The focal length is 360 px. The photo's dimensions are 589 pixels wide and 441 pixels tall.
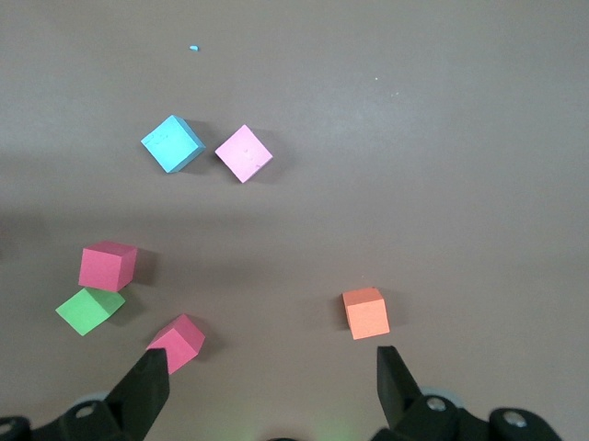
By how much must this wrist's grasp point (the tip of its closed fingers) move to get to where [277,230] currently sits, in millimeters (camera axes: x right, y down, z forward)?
(-21, -46, 435)

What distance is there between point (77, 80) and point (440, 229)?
63.2cm

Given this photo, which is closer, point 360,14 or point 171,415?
point 360,14

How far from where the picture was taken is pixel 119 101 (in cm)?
55.6

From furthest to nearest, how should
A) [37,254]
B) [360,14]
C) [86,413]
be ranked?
[37,254] > [360,14] > [86,413]

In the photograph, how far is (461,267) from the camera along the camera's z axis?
0.62 meters

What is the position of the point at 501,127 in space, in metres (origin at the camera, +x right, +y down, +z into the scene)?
(0.333, -0.155, 0.575)

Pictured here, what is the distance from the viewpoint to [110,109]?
558 mm

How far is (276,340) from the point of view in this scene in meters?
0.63

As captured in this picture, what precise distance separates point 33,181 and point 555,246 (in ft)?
2.90

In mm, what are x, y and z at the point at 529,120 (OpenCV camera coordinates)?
(379, -165, 574)

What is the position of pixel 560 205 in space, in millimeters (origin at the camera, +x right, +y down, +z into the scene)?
(450, -28, 601)

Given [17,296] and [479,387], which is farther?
[479,387]

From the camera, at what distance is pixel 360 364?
64.6 centimetres

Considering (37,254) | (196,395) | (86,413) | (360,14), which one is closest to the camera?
(86,413)

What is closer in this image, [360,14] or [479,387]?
[360,14]

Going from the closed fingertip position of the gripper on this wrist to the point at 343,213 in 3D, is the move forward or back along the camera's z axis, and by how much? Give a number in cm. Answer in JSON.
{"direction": "forward", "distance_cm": 43.2}

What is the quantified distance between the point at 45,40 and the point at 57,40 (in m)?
0.02

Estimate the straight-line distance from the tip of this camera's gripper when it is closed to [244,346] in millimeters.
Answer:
505

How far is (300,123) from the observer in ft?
1.86

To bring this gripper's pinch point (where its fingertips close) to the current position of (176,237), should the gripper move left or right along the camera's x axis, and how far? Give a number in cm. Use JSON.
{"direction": "left", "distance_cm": 19.2}

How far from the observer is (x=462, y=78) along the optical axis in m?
0.56

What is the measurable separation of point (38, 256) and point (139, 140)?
0.27m

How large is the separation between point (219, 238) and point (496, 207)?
471mm

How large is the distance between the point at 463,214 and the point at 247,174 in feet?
1.21

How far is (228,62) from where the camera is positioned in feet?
1.80

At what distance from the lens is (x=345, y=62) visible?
0.55 meters
